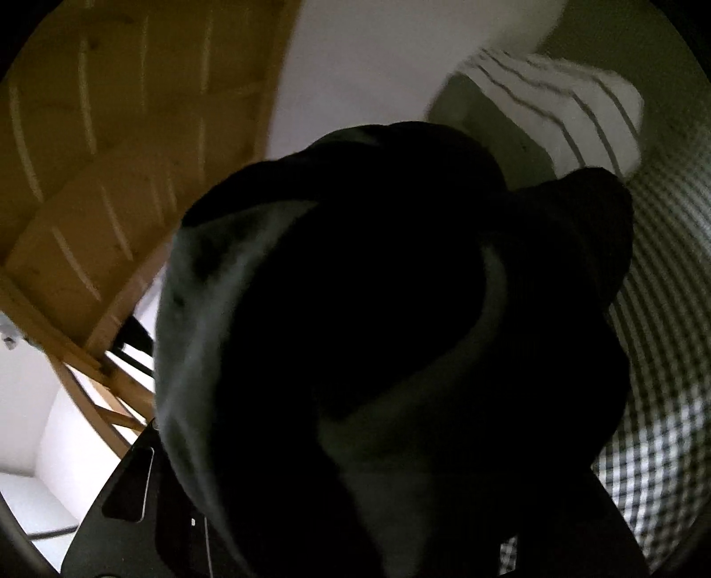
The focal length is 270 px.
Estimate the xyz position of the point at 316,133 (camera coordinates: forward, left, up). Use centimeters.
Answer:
(102.8, 15.1, 66.9)

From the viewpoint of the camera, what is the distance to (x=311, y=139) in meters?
1.058

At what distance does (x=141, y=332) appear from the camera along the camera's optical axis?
81.1 centimetres

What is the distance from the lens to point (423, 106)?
2.546 feet

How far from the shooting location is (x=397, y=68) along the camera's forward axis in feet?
2.298

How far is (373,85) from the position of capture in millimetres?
778

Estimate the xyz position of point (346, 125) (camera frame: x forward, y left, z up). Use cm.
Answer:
(94.5, 2.0, 65.3)

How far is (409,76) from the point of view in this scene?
0.708 metres

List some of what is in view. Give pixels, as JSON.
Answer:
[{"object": "striped pillow", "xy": [573, 111]}, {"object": "garment", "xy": [378, 311]}]

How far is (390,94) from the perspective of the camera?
0.785m

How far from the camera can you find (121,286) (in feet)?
2.172
